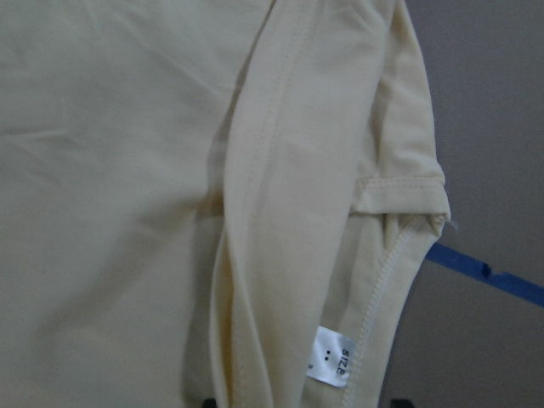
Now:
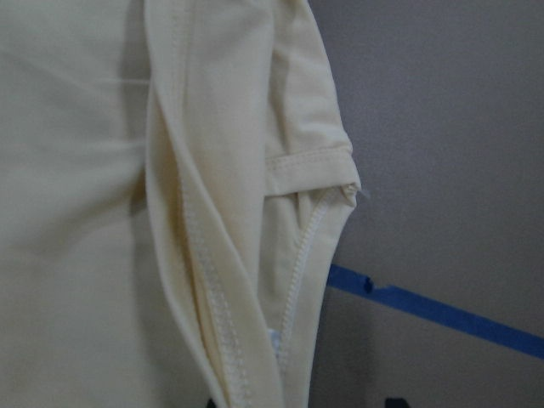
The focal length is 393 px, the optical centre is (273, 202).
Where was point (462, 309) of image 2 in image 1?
out of view
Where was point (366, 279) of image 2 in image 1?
[484, 265]
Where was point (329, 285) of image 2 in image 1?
[452, 268]
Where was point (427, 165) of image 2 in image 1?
[531, 165]
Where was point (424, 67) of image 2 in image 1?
[522, 76]
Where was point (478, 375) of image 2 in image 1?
out of view
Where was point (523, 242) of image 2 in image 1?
out of view
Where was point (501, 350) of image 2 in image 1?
out of view
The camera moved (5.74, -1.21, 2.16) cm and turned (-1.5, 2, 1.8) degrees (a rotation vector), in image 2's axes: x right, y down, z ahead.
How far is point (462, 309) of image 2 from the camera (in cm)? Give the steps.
In image 1: out of view, so can't triangulate
Depth ≈ 19.0 cm
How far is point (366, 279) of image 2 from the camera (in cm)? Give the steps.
In image 1: (484, 265)
Lens distortion: small
Without the rotation = (484, 265) rotated by (1.5, -2, -1.8) degrees = (468, 247)
Disparity in x = 468 - 366 = 102 px
Pixels from centre = 468 - 273 = 195 px
Depth = (focal length × move right - pixels from centre × move ahead) / disparity = (393 × 5.74 - 195 × 2.16) / 102 = (2255.82 - 421.2) / 102 = 1834.62 / 102 = 18.0 cm
